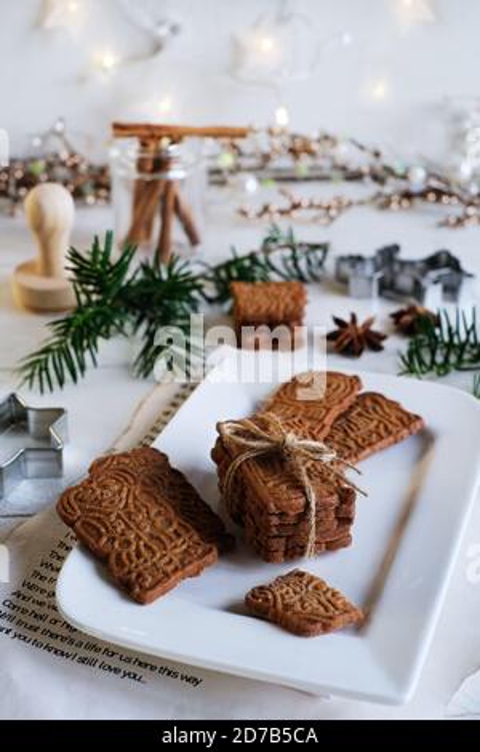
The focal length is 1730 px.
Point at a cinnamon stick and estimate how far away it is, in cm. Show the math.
Pixel: (141, 197)
Opposite edges: (138, 244), (148, 141)
Size in the image = sqrt((148 - 138)**2 + (244 - 141)**2) = 103 px
Physical size ~ 6.7 cm
Distance = focal length * physical size / size in the image = 1730 * 6.7 / 103 = 112.5 cm
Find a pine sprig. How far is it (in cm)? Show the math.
Pixel: (151, 301)
Opposite edges: (20, 365), (320, 244)
Size in the image = sqrt((320 - 20)**2 + (365 - 244)**2) = 323 px
Physical size ~ 18.9 cm
Distance = focal length * physical size / size in the image = 1730 * 18.9 / 323 = 101.2 cm
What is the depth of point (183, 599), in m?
0.788
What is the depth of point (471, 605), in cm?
81.5
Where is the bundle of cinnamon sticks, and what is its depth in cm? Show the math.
Pixel: (164, 181)
Opposite edges: (159, 258), (172, 125)
Size in the image = sqrt((172 - 159)**2 + (258 - 125)**2) = 134 px
Physical size ~ 8.7 cm
Distance = focal length * physical size / size in the image = 1730 * 8.7 / 134 = 112.3 cm
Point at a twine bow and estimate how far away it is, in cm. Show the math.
Pixel: (290, 455)
Opposite edges: (223, 423), (365, 495)
Size in the image = sqrt((365 - 223)**2 + (495 - 423)**2) = 159 px
Physical size ~ 7.6 cm
Distance = focal length * physical size / size in the image = 1730 * 7.6 / 159 = 82.7 cm
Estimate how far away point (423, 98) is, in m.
1.308
